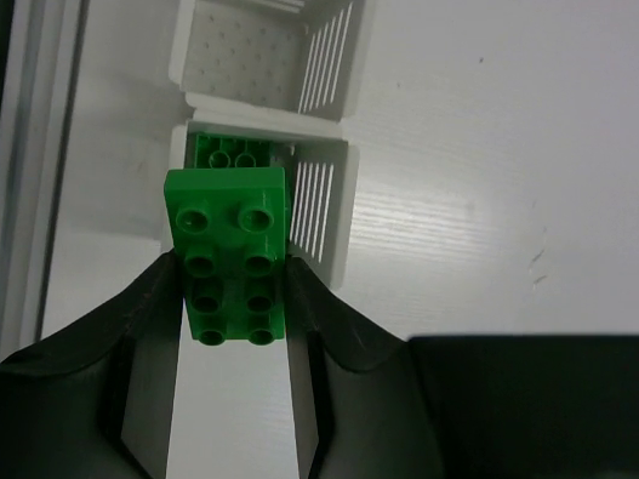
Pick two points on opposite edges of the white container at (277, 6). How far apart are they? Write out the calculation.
Real size ≈ 8.5 cm
Opposite edges: (179, 6), (368, 36)
Size in pixels = √((368 − 179)² + (36 − 6)²) = 191 px
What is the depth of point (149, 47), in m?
0.30
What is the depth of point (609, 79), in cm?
35.8
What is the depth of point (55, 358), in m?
0.07
